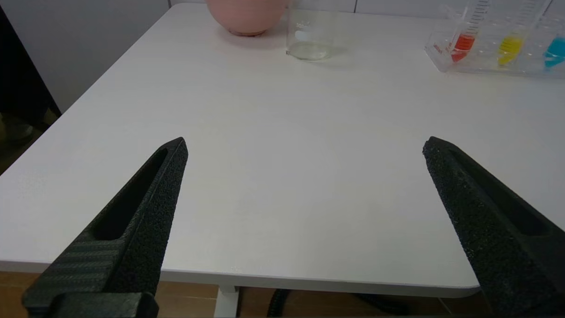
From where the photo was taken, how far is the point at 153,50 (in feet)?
1.55

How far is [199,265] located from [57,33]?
0.82 meters

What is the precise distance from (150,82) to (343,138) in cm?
26.8

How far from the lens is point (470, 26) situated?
1.456 feet

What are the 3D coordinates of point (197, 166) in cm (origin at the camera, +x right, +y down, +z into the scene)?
(-8.4, 0.7, 29.9)

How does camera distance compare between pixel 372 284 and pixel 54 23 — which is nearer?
pixel 372 284

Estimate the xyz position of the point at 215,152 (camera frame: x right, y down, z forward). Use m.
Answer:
(-0.069, -0.006, 0.313)

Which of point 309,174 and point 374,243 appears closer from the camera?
point 374,243

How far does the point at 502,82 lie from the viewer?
43.5cm

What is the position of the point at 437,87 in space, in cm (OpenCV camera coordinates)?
(21.9, -10.1, 42.1)

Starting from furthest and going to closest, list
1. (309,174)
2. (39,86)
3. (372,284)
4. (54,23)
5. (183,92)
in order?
(39,86) → (54,23) → (183,92) → (309,174) → (372,284)

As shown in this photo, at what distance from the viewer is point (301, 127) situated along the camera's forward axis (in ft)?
1.14

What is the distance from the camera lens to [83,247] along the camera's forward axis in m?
0.07

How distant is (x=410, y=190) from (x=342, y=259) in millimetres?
103

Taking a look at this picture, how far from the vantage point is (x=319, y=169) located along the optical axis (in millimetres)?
302

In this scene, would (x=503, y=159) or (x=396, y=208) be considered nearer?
(x=396, y=208)

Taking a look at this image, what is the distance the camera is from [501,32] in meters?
0.54

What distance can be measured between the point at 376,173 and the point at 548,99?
12.02 inches

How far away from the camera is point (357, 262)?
23.3 cm

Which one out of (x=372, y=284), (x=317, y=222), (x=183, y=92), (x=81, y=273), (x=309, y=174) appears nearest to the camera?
(x=81, y=273)

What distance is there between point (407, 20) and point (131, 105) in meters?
0.54

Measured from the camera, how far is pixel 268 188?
28.2 cm

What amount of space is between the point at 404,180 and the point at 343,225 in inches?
3.38
